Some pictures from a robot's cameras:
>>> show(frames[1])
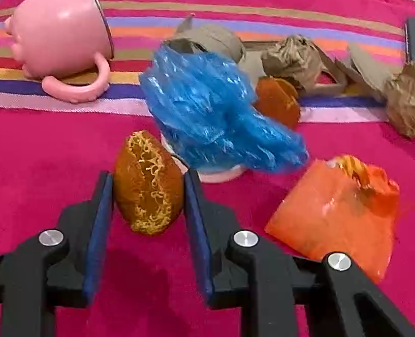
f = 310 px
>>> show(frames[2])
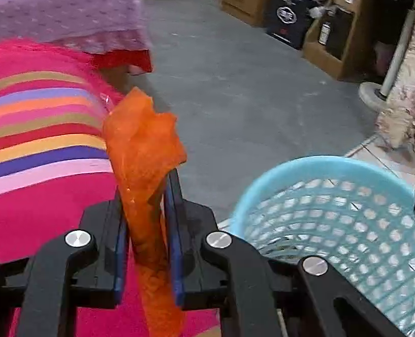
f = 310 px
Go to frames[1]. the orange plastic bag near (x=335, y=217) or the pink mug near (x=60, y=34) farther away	the pink mug
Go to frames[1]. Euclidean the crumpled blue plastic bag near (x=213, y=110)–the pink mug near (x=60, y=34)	13.1 cm
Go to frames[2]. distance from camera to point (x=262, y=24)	197.3 cm
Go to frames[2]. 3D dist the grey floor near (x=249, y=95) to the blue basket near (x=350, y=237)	105.9 cm
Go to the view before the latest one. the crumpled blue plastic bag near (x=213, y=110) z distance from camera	14.9 cm
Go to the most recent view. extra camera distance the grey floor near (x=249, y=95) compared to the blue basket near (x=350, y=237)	97.5 cm
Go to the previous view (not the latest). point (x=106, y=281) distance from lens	13.7 cm
